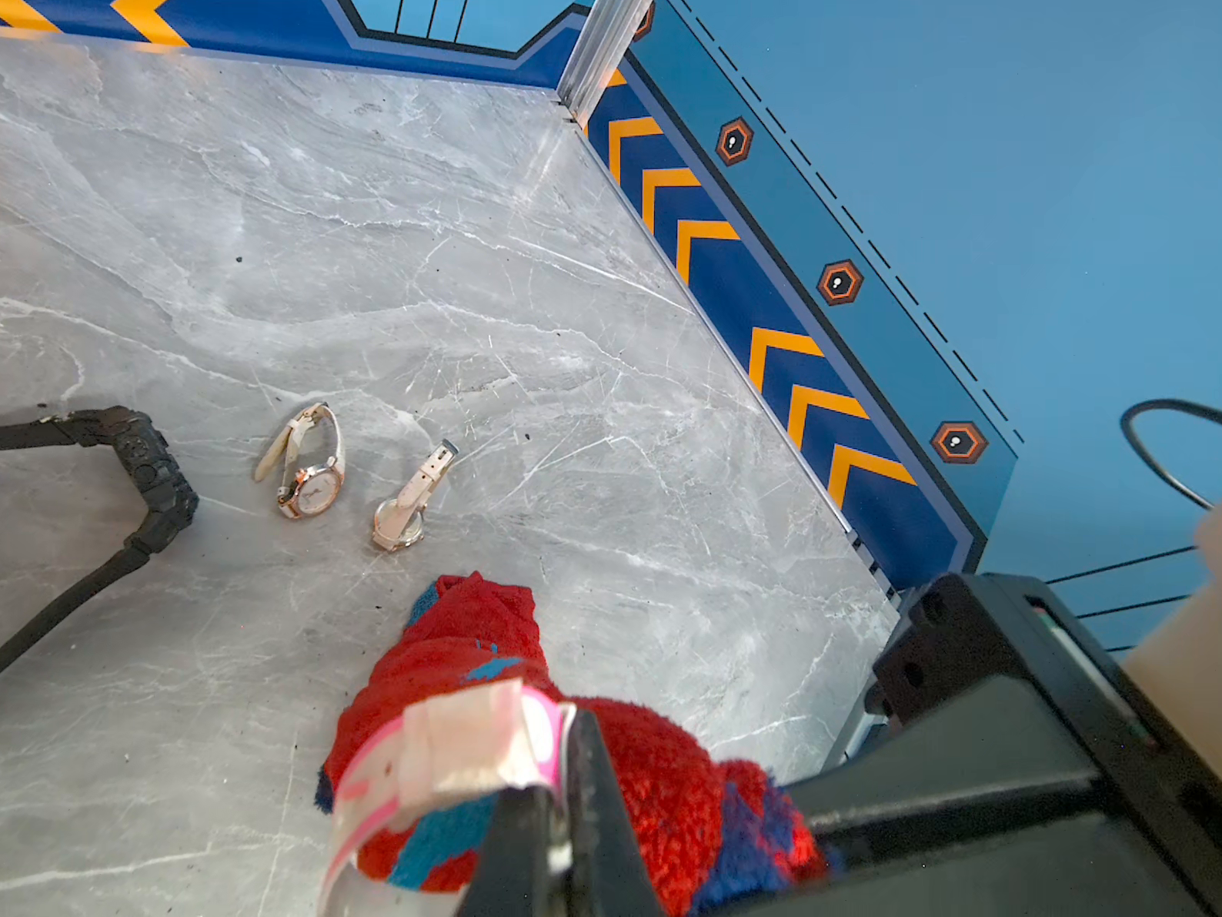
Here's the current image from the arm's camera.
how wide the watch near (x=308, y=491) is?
4.8cm.
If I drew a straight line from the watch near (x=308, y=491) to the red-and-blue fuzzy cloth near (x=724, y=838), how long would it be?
26.8cm.
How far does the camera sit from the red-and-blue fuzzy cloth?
9.2cm.
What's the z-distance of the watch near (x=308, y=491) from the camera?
29.3cm.
